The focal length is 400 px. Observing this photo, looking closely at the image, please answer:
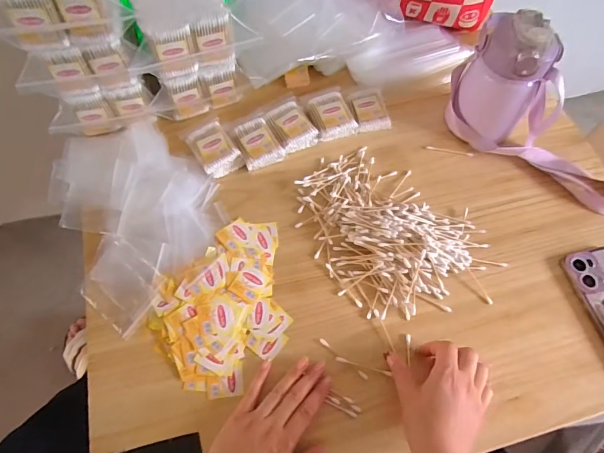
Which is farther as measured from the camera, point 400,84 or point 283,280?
point 400,84

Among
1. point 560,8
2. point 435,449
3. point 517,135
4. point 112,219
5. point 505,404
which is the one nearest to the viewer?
point 435,449

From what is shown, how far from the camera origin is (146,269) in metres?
0.513

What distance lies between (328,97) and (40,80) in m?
0.398

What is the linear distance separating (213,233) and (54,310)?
74.8cm

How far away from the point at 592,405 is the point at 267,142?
51.8 cm

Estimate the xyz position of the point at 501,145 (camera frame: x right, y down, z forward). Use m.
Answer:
(0.316, -0.129, 0.630)

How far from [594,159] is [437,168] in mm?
246

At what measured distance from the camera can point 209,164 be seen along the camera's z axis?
0.565m

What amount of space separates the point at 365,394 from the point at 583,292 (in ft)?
1.014

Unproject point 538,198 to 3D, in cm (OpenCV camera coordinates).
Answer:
(34.9, -4.1, 58.7)

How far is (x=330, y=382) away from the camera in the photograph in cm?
45.9

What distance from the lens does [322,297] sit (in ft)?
1.680

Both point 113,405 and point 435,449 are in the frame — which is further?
point 113,405

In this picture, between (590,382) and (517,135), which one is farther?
(517,135)

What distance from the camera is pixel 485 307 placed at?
50.6 centimetres

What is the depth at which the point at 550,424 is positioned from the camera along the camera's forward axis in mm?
446

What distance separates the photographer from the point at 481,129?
1.907 feet

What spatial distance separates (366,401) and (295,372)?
0.289ft

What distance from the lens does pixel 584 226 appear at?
1.846 ft

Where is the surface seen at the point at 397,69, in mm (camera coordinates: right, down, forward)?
(168, -277, 699)

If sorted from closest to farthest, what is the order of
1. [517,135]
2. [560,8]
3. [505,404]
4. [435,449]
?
[435,449]
[505,404]
[517,135]
[560,8]

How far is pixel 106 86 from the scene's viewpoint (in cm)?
56.5
